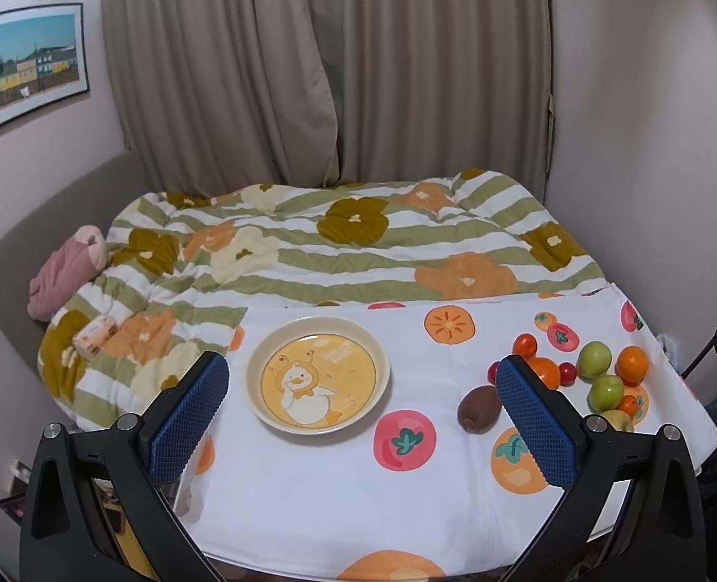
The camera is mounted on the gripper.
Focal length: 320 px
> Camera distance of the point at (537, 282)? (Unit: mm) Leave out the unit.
781
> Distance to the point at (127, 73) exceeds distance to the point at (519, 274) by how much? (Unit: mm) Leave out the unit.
157
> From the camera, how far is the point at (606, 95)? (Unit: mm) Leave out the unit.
715
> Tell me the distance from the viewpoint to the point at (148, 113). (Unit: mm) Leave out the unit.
1122
